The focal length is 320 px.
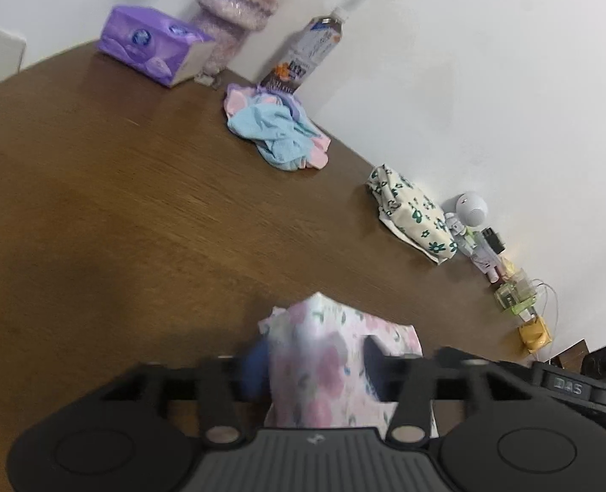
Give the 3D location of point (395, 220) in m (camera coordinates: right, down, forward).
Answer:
(0.144, -0.041, 0.479)

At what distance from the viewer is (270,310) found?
0.236m

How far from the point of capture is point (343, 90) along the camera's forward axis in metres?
0.584

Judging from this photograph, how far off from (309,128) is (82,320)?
406 millimetres

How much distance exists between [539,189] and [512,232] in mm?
165

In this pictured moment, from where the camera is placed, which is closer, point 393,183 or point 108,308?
point 108,308

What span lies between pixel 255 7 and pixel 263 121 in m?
0.214

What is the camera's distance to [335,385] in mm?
146

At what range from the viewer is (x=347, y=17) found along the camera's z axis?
441 mm

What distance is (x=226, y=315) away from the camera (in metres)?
0.208

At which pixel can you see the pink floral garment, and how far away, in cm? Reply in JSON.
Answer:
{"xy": [316, 342], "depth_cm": 15.4}

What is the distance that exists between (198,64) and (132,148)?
217 mm

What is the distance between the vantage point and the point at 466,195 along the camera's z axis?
2.340 ft

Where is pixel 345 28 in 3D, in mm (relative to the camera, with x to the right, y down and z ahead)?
(75, -420, 494)

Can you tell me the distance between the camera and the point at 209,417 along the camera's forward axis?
0.209 ft

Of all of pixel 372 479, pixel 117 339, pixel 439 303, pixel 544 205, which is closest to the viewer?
pixel 372 479

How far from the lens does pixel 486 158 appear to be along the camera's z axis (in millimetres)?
663

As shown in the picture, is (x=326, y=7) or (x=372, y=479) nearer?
(x=372, y=479)
